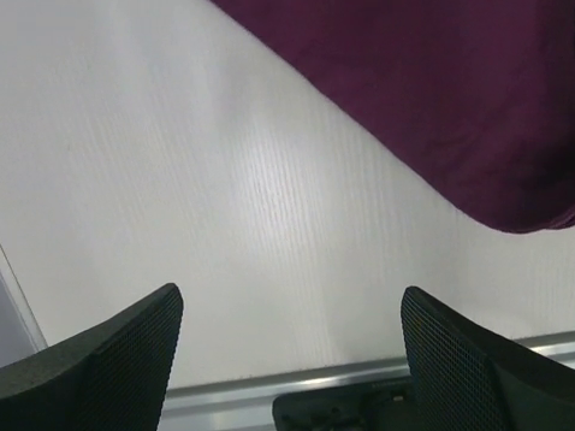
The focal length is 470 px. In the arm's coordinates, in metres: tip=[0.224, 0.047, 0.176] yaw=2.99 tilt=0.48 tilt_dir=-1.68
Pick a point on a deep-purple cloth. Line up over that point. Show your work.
Deep-purple cloth: at (439, 41)
Where the gripper would land: (299, 167)
Gap right in the picture ≈ 0.080 m
Gap up in the picture ≈ 0.076 m
Picture right, in the arm's axes = (cos(yaw), sin(yaw)) = (cos(2.99), sin(2.99)) = (-0.989, 0.151)
Picture up, in the arm's axes = (-sin(yaw), cos(yaw)) = (-0.151, -0.989)
Move = gap right × picture right + gap up × picture up = 0.080 × (-0.989, 0.151) + 0.076 × (-0.151, -0.989) = (-0.091, -0.063) m
Target = tip + move = (0.224, 0.047) + (-0.091, -0.063) = (0.133, -0.016) m
Length of the move = √((-0.091)² + (-0.063)²) = 0.111 m
Lined up before moving (within 0.02 m)? 0.111 ≥ 0.02, so no
